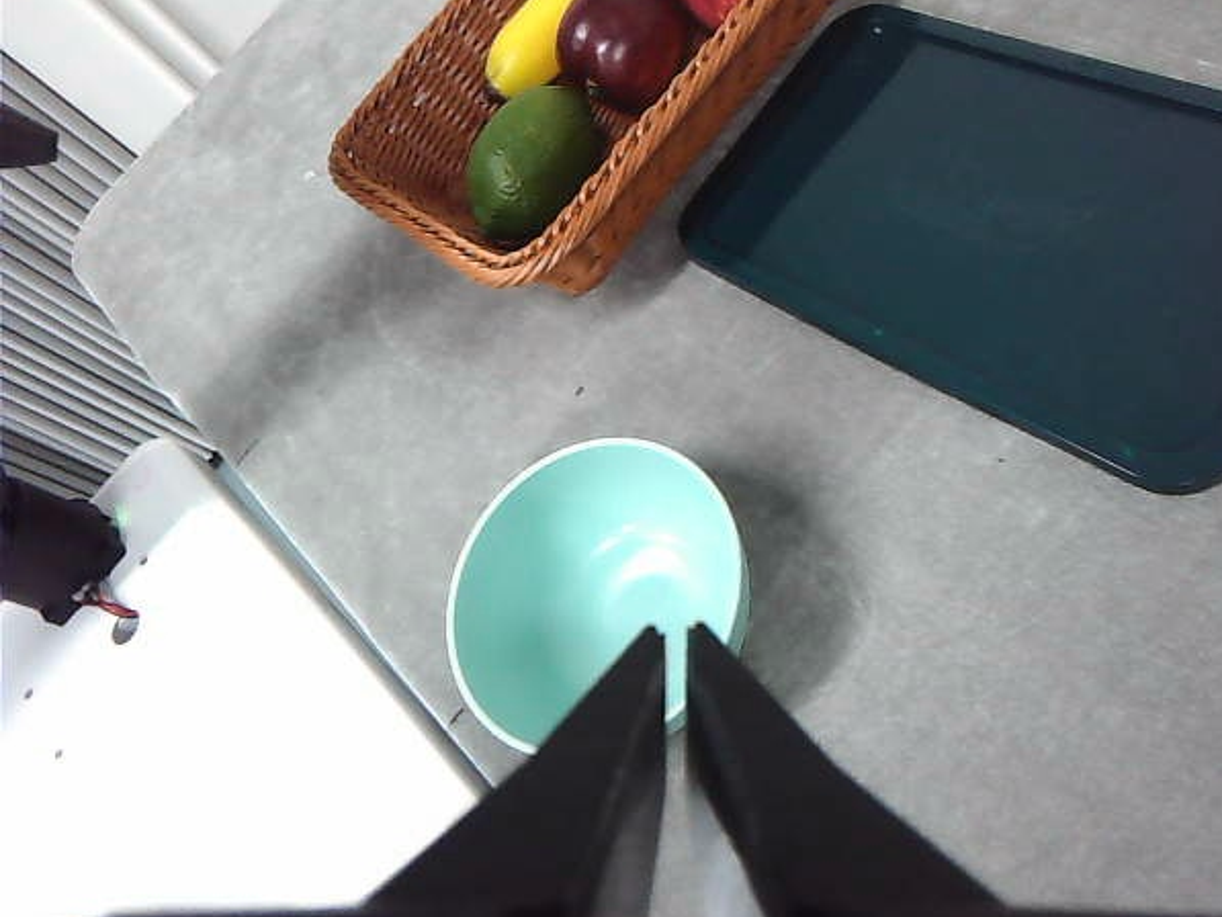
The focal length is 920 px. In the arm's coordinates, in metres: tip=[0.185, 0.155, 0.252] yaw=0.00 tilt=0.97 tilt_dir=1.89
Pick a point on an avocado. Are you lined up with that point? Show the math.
Avocado: at (531, 160)
Spot straight below the gripper: (962, 850)
Offset right in the picture ≈ -0.152 m
Offset up in the picture ≈ 0.316 m
Picture right, in the arm's axes = (cos(yaw), sin(yaw)) = (cos(0.00), sin(0.00)) = (1.000, 0.000)
Picture up, in the arm's axes = (-sin(yaw), cos(yaw)) = (0.000, 1.000)
Move = offset right × picture right + offset up × picture up = -0.152 × (1.000, 0.000) + 0.316 × (0.000, 1.000) = (-0.152, 0.316) m
Goal = tip + move = (0.185, 0.155) + (-0.152, 0.316) = (0.033, 0.471) m
Length of the move = √((-0.152)² + 0.316²) = 0.351 m
Lined up (within 0.02 m)? 0.351 ≥ 0.02, so no
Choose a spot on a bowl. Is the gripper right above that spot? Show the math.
Bowl: at (594, 582)
Spot straight below the gripper: (962, 850)
Offset right in the picture ≈ -0.134 m
Offset up in the picture ≈ 0.108 m
Picture right, in the arm's axes = (cos(yaw), sin(yaw)) = (cos(0.00), sin(0.00)) = (1.000, 0.000)
Picture up, in the arm's axes = (-sin(yaw), cos(yaw)) = (0.000, 1.000)
Move = offset right × picture right + offset up × picture up = -0.134 × (1.000, 0.000) + 0.108 × (0.000, 1.000) = (-0.134, 0.108) m
Goal = tip + move = (0.185, 0.155) + (-0.134, 0.108) = (0.051, 0.263) m
Length of the move = √((-0.134)² + 0.108²) = 0.172 m
Lined up (within 0.02 m)? 0.172 ≥ 0.02, so no
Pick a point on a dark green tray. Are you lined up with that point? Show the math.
Dark green tray: at (1014, 232)
Spot straight below the gripper: (962, 850)
Offset right in the picture ≈ 0.059 m
Offset up in the picture ≈ 0.234 m
Picture right, in the arm's axes = (cos(yaw), sin(yaw)) = (cos(0.00), sin(0.00)) = (1.000, 0.000)
Picture up, in the arm's axes = (-sin(yaw), cos(yaw)) = (0.000, 1.000)
Move = offset right × picture right + offset up × picture up = 0.059 × (1.000, 0.000) + 0.234 × (0.000, 1.000) = (0.059, 0.234) m
Goal = tip + move = (0.185, 0.155) + (0.059, 0.234) = (0.244, 0.389) m
Length of the move = √(0.059² + 0.234²) = 0.241 m
Lined up (within 0.02 m)? 0.241 ≥ 0.02, so no
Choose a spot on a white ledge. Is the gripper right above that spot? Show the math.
White ledge: at (185, 746)
Spot straight below the gripper: (962, 850)
Offset right in the picture ≈ -0.360 m
Offset up in the picture ≈ 0.060 m
Picture right, in the arm's axes = (cos(yaw), sin(yaw)) = (cos(0.00), sin(0.00)) = (1.000, 0.000)
Picture up, in the arm's axes = (-sin(yaw), cos(yaw)) = (0.000, 1.000)
Move = offset right × picture right + offset up × picture up = -0.360 × (1.000, 0.000) + 0.060 × (0.000, 1.000) = (-0.360, 0.060) m
Goal = tip + move = (0.185, 0.155) + (-0.360, 0.060) = (-0.175, 0.215) m
Length of the move = √((-0.360)² + 0.060²) = 0.365 m
Lined up (within 0.02 m)? 0.365 ≥ 0.02, so no
